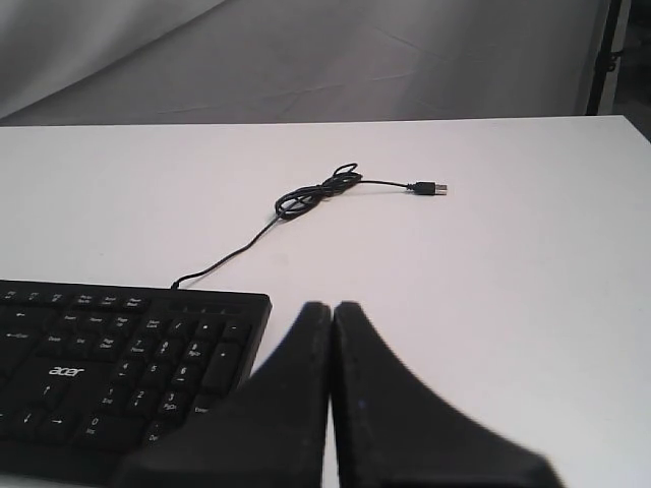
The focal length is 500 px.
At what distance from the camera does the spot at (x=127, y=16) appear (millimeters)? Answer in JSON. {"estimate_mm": 1070}
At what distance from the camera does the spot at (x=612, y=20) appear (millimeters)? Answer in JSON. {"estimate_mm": 986}
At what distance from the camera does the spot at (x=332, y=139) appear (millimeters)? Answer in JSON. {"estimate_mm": 638}
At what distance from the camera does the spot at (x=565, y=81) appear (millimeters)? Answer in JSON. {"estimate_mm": 1086}
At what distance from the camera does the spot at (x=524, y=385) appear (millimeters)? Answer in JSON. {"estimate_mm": 316}
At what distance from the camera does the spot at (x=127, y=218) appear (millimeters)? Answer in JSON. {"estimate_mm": 505}
